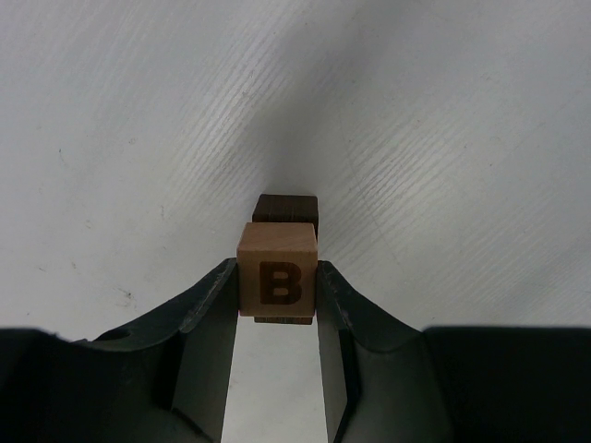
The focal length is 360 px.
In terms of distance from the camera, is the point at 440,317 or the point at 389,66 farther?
the point at 440,317

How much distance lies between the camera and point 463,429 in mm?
30

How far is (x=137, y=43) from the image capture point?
0.160m

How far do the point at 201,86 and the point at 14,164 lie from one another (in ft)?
0.357

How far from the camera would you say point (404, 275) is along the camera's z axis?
201mm

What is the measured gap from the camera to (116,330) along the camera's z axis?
0.078m

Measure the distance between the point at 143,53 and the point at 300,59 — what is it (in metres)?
0.071

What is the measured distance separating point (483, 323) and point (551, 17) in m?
0.158

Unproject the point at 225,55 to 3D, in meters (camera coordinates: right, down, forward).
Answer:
(-0.030, -0.077, 0.161)

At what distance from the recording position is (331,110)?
0.552ft

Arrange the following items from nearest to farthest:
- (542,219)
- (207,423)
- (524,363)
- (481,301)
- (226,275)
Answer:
(524,363) < (207,423) < (226,275) < (542,219) < (481,301)

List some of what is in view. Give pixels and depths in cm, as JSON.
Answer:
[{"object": "light tan cube", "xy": [278, 268], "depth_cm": 13.5}]

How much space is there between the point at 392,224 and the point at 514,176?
0.208ft

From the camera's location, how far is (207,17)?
155mm

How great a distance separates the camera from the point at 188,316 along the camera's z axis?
8.8 cm

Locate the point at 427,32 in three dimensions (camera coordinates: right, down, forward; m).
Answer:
(0.058, -0.084, 0.154)

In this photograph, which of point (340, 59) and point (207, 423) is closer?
point (207, 423)

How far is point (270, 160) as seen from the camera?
179 millimetres
